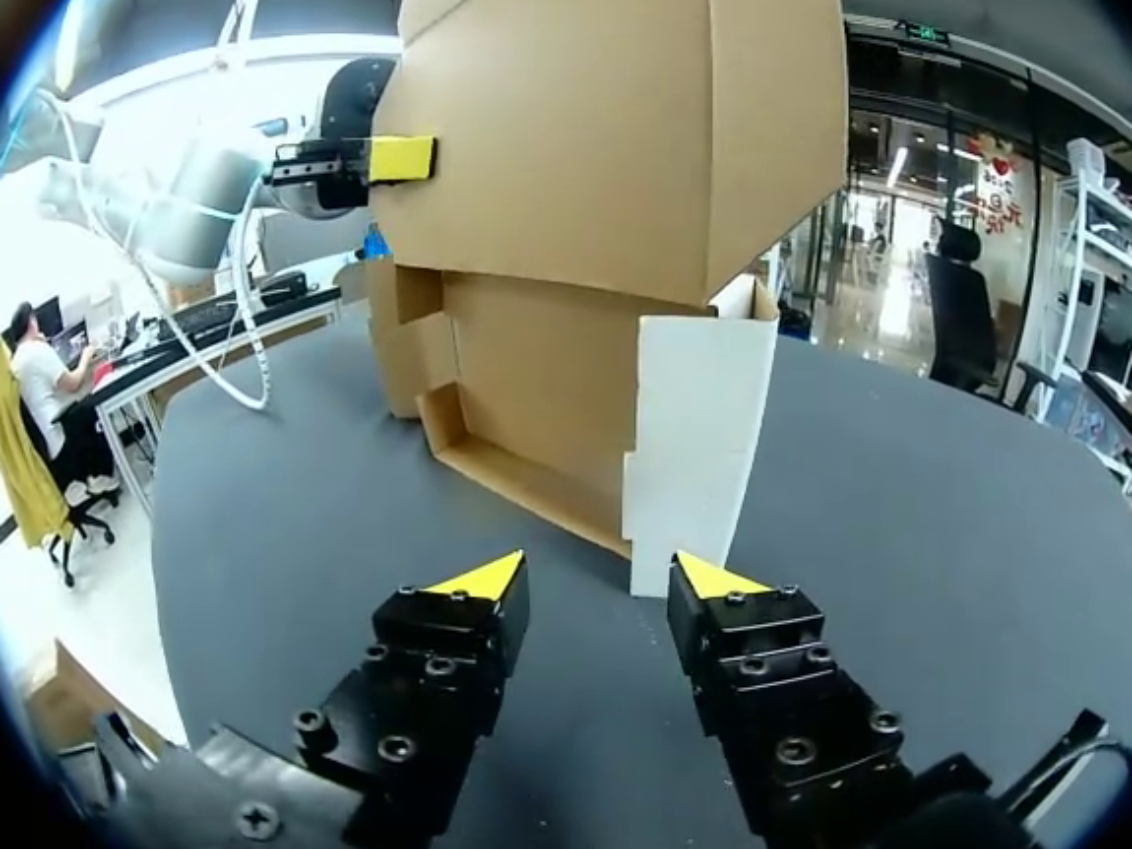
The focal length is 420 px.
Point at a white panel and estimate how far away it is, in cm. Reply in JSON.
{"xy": [697, 432], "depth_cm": 13.0}
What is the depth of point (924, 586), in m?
0.161
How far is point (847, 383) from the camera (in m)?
0.401
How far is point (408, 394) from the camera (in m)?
0.303
